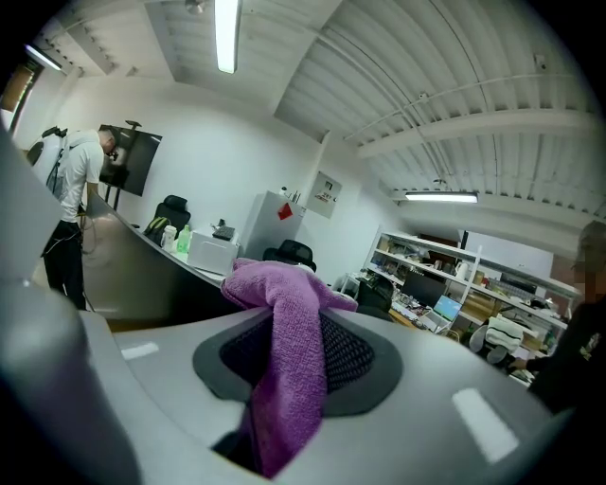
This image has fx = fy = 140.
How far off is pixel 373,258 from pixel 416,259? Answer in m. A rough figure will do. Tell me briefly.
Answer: Roughly 0.9 m in a straight line.
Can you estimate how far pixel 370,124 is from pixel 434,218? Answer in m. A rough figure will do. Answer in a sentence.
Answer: They're about 2.2 m apart.
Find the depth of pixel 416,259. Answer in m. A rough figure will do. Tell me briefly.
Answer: Somewhere near 2.2 m.
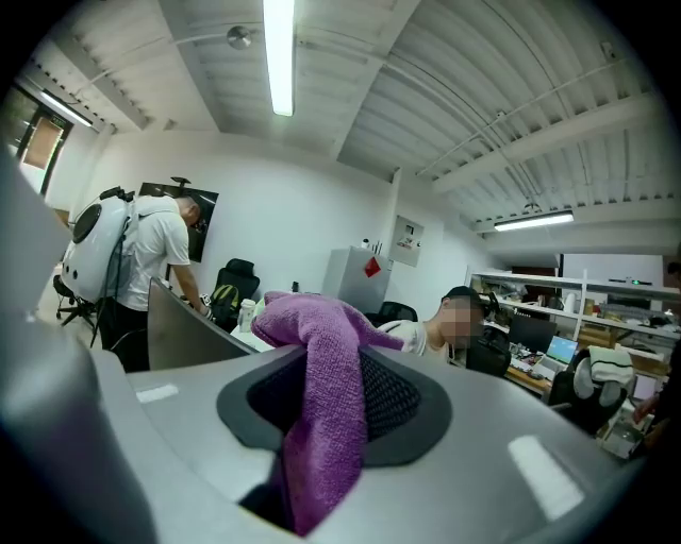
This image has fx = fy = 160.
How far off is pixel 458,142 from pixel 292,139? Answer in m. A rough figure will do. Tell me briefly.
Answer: Roughly 1.9 m in a straight line.
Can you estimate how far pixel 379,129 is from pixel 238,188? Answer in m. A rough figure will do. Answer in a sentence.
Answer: They're about 1.7 m apart.
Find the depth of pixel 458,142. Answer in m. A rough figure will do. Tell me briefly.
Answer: Somewhere near 1.2 m.
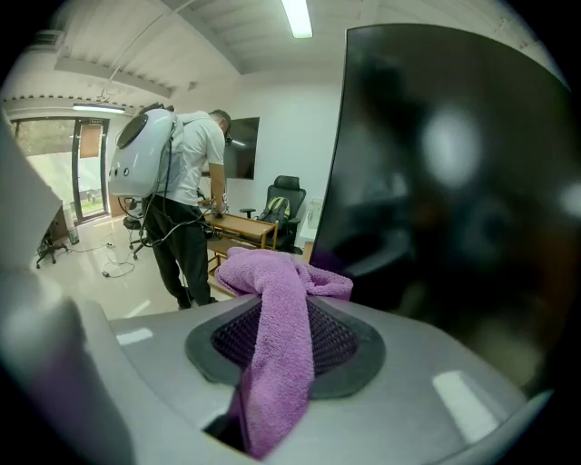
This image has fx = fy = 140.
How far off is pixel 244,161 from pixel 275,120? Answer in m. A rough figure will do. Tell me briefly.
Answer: Roughly 0.7 m in a straight line.
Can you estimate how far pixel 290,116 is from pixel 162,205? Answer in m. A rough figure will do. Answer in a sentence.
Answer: They're about 1.7 m apart.
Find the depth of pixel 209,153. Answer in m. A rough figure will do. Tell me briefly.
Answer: Somewhere near 0.6 m.
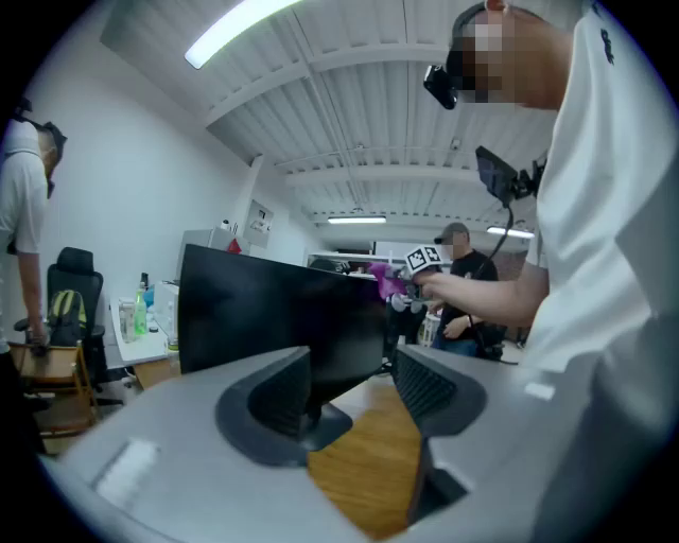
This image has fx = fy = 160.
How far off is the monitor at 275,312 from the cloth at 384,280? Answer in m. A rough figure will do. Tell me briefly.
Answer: Roughly 0.4 m in a straight line.
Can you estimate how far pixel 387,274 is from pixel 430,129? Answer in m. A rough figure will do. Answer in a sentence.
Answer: They're about 1.8 m apart.
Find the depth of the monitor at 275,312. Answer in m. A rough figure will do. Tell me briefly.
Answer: Somewhere near 0.3 m.
